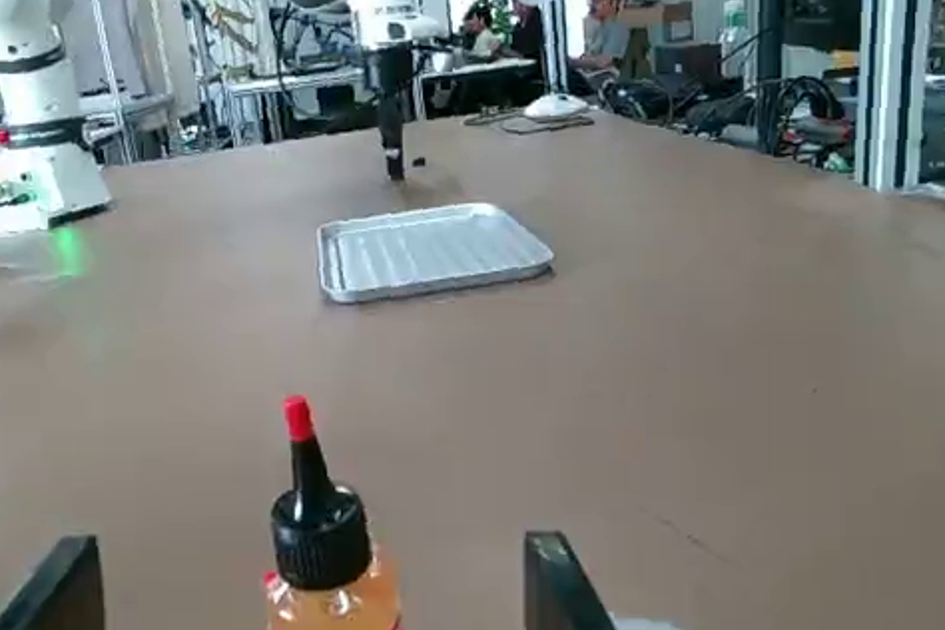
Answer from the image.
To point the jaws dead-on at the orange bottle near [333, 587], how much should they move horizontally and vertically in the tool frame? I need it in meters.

right by 0.002 meters, down by 0.021 meters

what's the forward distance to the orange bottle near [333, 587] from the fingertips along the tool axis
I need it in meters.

0.021 meters

